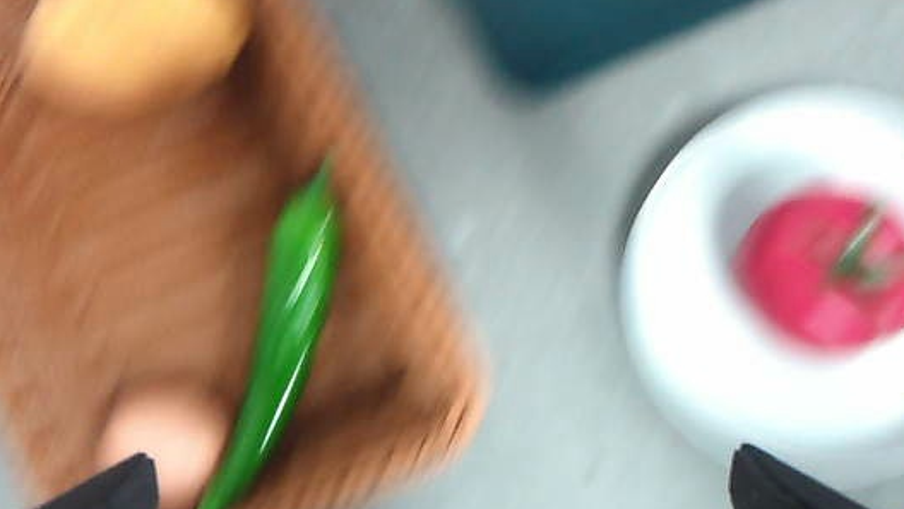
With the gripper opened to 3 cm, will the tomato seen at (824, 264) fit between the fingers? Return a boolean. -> false
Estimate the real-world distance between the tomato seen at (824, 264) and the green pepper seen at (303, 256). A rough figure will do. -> 23 cm
